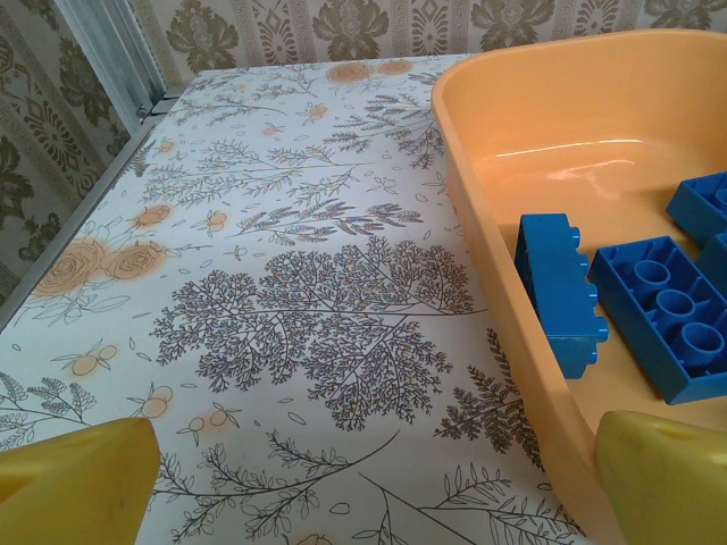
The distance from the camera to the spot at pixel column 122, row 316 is 0.23 meters.
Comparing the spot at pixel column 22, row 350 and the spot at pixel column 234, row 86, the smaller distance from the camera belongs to the spot at pixel column 22, row 350.
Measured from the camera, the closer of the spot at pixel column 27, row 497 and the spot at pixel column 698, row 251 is the spot at pixel column 27, row 497.
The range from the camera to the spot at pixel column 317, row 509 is 0.16 meters.
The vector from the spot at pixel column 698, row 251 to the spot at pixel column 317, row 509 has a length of 0.20 meters.
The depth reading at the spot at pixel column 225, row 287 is 0.23 meters.
